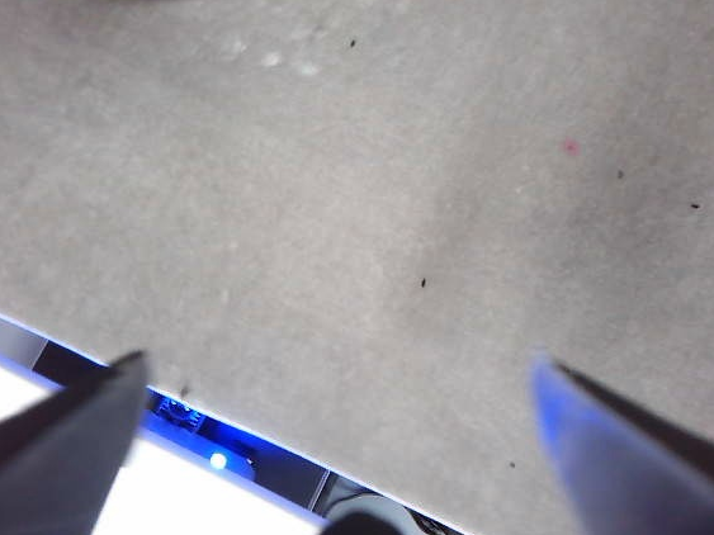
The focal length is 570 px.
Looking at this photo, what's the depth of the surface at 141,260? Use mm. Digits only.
365

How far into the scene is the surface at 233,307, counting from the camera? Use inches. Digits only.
14.4

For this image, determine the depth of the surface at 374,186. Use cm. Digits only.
37.6

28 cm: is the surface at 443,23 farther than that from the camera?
Yes.

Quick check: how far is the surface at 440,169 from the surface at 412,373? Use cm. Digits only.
13.5

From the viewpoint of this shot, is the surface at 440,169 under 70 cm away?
Yes.

